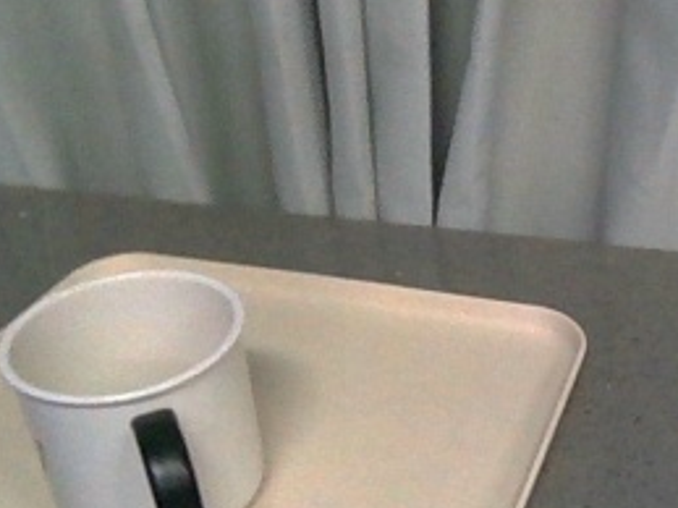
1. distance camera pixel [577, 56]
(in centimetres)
59.2
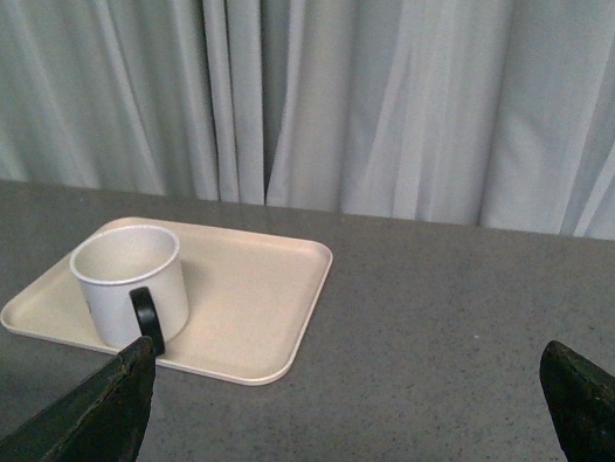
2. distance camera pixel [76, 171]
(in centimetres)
73.1
